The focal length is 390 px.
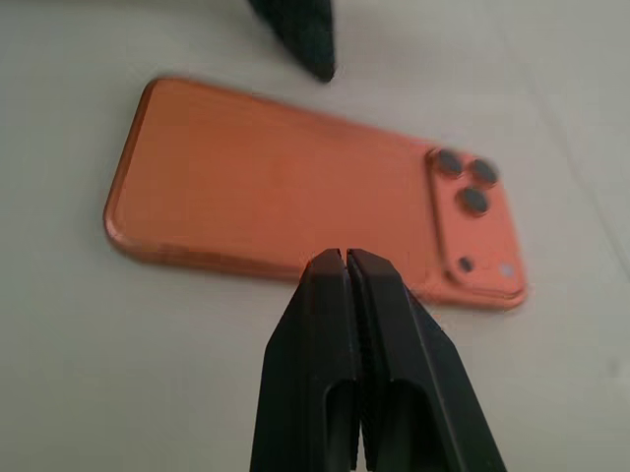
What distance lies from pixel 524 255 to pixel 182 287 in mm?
168

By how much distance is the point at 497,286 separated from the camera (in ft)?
0.552

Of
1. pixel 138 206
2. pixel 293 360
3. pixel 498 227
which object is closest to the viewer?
pixel 293 360

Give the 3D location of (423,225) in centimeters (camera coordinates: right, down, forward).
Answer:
(5.0, -0.4, 17.1)

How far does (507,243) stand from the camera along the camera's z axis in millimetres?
181

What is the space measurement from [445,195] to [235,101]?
10.4cm

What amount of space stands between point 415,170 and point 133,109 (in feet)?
0.426

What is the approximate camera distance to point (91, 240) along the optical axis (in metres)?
0.133

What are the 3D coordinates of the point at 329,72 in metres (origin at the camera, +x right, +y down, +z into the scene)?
(0.010, -0.084, 0.200)

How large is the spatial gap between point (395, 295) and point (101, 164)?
0.129m

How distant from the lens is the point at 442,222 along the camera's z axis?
173mm

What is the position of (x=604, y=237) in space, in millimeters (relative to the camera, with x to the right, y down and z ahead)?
(174, 1, 226)

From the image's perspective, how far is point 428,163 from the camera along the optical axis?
0.626ft

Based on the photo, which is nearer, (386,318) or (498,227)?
(386,318)

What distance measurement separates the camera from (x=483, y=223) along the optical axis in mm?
182

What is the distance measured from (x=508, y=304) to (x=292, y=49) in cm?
15.9

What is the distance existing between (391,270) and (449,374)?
0.024 meters

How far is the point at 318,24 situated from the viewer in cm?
18.5

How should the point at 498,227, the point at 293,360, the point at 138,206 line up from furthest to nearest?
the point at 498,227
the point at 138,206
the point at 293,360

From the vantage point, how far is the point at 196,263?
5.30 inches

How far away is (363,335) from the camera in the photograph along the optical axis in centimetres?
6.6

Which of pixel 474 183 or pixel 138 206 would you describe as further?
pixel 474 183

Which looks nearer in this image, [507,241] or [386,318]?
[386,318]
